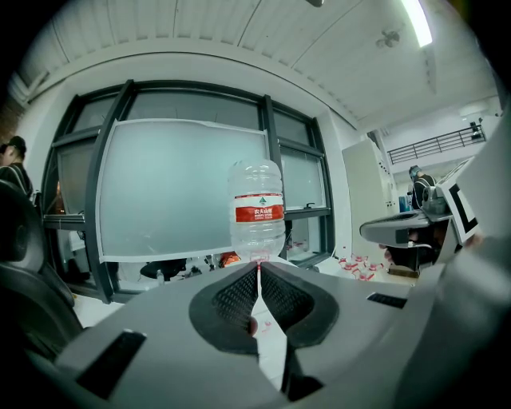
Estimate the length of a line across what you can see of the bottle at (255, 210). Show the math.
Physical span: about 19.7 cm
Edge pixels: (231, 211), (283, 209)
Apparent span = sqrt((283 - 231)^2 + (211 - 209)^2) = 52 px
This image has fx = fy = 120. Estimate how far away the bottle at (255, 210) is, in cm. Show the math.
Distance = focal length * physical span / apparent span = 120 * 19.7 / 52 = 45.5 cm
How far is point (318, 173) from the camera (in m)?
1.55
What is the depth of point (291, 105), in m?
1.37
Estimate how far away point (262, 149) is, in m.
1.19
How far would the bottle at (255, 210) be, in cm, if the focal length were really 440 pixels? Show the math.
Distance = focal length * physical span / apparent span = 440 * 19.7 / 52 = 166.7 cm
